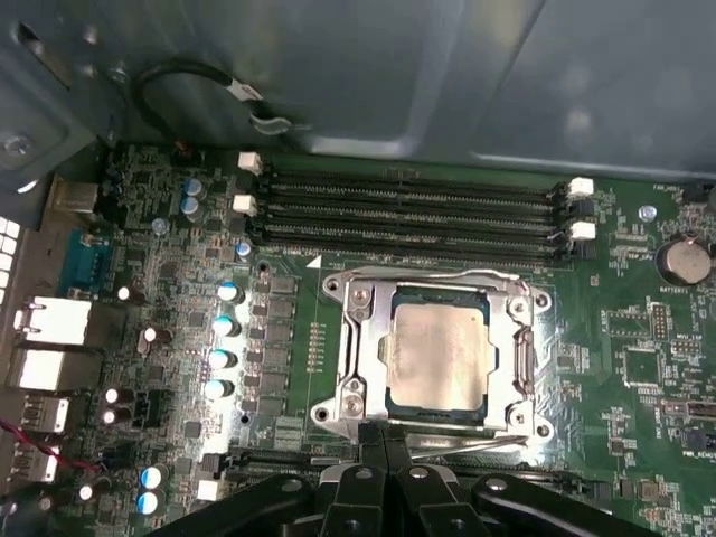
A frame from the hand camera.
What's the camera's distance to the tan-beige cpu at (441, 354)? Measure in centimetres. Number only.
18.6
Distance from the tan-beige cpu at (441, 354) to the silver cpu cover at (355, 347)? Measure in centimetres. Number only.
3.6
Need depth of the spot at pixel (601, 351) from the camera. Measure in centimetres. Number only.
19.5
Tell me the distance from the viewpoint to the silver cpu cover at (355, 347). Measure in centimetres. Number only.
18.9
